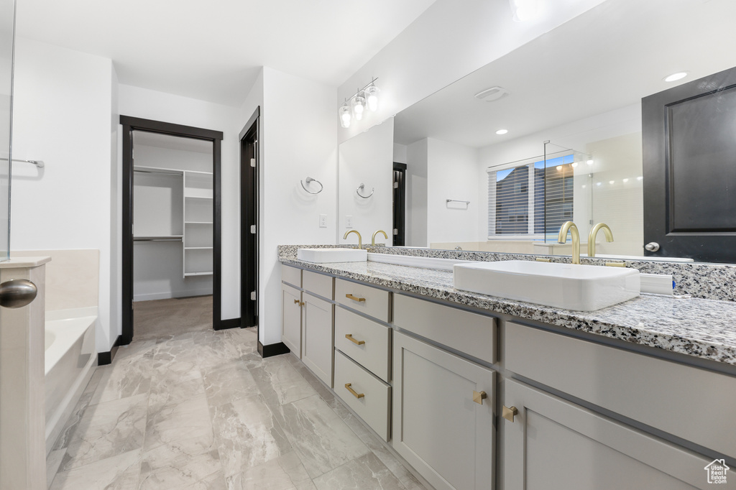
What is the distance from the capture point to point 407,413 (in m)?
1.26

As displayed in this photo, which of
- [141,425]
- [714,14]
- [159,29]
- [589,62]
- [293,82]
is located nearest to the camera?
[714,14]

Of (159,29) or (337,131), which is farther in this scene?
(337,131)

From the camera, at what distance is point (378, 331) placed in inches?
55.9

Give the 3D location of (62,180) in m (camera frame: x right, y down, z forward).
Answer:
(-2.36, -0.50, 2.44)

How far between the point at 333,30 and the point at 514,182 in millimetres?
1701

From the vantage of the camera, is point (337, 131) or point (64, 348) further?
point (337, 131)

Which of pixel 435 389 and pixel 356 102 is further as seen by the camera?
pixel 356 102

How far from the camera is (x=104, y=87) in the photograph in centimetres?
256

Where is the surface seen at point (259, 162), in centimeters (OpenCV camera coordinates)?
(-101, -76, 292)

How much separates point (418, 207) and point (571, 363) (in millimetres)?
1470

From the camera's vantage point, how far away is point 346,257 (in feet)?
7.66

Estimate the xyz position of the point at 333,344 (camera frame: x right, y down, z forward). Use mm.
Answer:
(-204, 581, 1838)

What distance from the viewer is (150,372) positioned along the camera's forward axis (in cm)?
235

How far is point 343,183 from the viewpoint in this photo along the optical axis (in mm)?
2916

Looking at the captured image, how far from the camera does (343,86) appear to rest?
2.97m

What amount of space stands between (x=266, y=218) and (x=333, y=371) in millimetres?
1441

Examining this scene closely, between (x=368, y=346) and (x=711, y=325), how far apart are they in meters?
1.14

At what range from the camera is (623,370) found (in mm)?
654

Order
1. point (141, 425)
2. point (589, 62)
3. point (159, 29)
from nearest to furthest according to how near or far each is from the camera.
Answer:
point (589, 62)
point (141, 425)
point (159, 29)

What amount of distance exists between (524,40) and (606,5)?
33 cm

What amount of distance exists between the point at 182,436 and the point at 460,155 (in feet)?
6.83

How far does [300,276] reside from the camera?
2.31m
